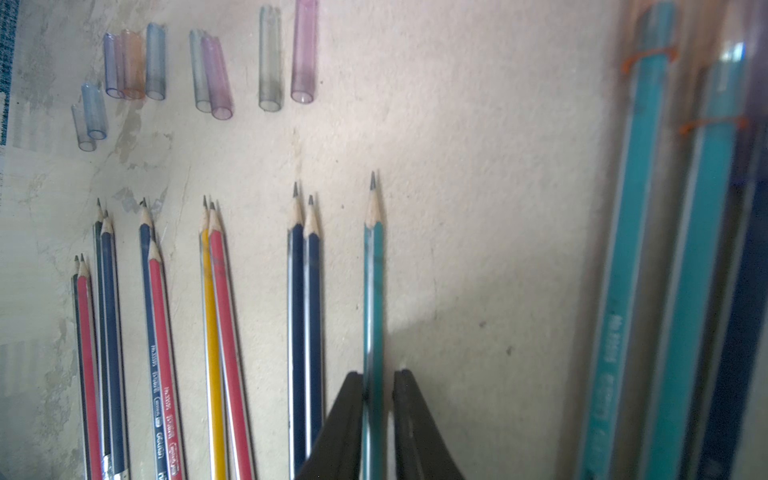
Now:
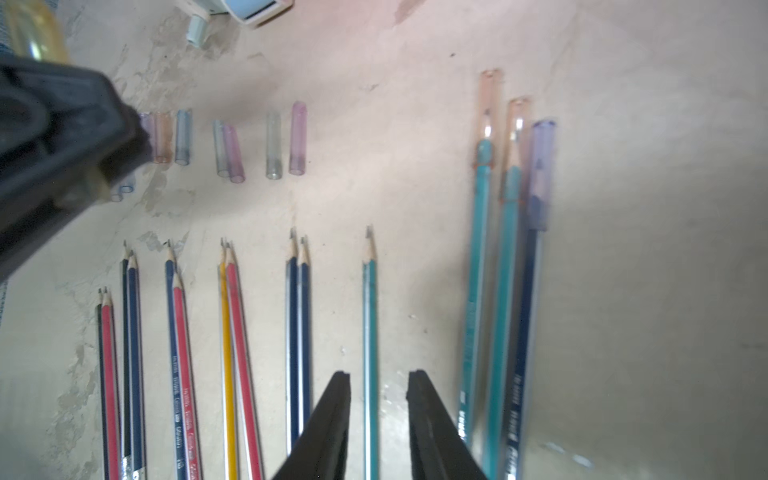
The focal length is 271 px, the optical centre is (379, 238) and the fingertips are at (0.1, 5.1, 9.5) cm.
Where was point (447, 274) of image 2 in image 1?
[552, 257]
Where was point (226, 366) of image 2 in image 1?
[211, 365]
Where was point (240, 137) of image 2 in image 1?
[226, 53]
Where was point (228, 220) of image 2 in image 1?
[213, 172]
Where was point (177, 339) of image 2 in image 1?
[154, 326]
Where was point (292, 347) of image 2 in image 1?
[296, 353]
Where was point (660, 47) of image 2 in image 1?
out of view
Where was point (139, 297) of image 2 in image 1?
[116, 268]
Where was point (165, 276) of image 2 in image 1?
[140, 245]
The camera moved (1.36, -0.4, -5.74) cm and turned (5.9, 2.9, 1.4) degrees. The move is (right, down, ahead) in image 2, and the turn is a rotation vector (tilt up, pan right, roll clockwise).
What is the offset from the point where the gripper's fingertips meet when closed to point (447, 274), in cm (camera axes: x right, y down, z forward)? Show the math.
Same point in image 1: (552, 257)
Lens distortion: small
Corrected for the turn = (552, 257) rotated by (-5.9, -2.9, -1.4) degrees = (536, 280)
Parallax in x = 536 − 447 = 89 px
Pixels from centre = 536 − 379 = 157 px
Depth = (focal length × move right − pixels from centre × move ahead) ÷ parallax = (271 × 1.36 − 157 × (-5.74)) ÷ 89 = (368.56 − (-901.18)) ÷ 89 = 1269.74 ÷ 89 = 14.3 cm
Right of the camera = (x − centre x) × depth ÷ focal length = (447 − 379) × 14.3 ÷ 271 = 3.6 cm
Down from the camera = (y − centre y) × depth ÷ focal length = (274 − 238) × 14.3 ÷ 271 = 1.9 cm
Offset = (right, down, depth) − fingertips = (3.6, 1.9, 14.3) − (0.1, 5.1, 9.5) = (3.5, -3.2, 4.8) cm
Between the fingers? no
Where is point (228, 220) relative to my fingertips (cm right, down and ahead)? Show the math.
Same point in image 1: (213, 172)
Lens distortion: small
Corrected for the turn = (213, 172) rotated by (-5.9, -2.9, -1.4) degrees = (196, 204)
Parallax in x = 196 − 228 = -32 px
Pixels from centre = 196 − 379 = -183 px
Depth = (focal length × move right − pixels from centre × move ahead) ÷ parallax = (271 × 1.36 − (-183) × (-5.74)) ÷ (-32) = (368.56 − 1050.42) ÷ (-32) = -681.86 ÷ (-32) = 21.3 cm
Right of the camera = (x − centre x) × depth ÷ focal length = (228 − 379) × 21.3 ÷ 271 = -11.9 cm
Down from the camera = (y − centre y) × depth ÷ focal length = (220 − 238) × 21.3 ÷ 271 = -1.4 cm
Offset = (right, down, depth) − fingertips = (-11.9, -1.4, 21.3) − (0.1, 5.1, 9.5) = (-12.0, -6.5, 11.8) cm
Between the fingers? no
